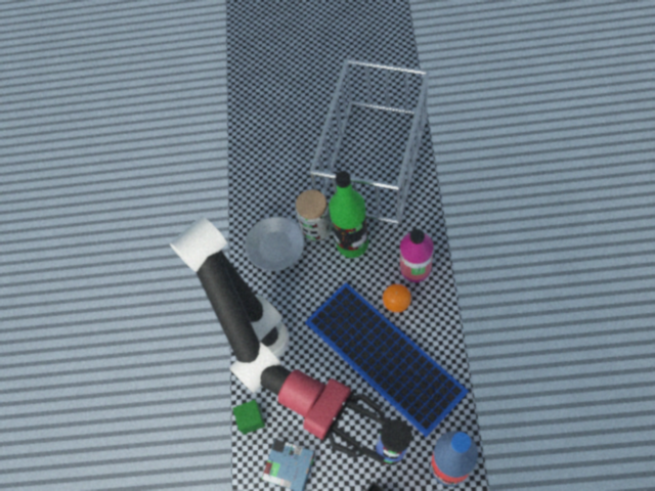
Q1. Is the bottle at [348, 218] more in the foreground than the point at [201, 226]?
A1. No

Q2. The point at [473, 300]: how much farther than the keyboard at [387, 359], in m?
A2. 0.85

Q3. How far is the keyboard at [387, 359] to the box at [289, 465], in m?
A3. 0.30

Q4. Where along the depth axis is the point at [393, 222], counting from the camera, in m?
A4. 1.62

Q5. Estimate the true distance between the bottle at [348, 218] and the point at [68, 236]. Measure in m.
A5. 1.54

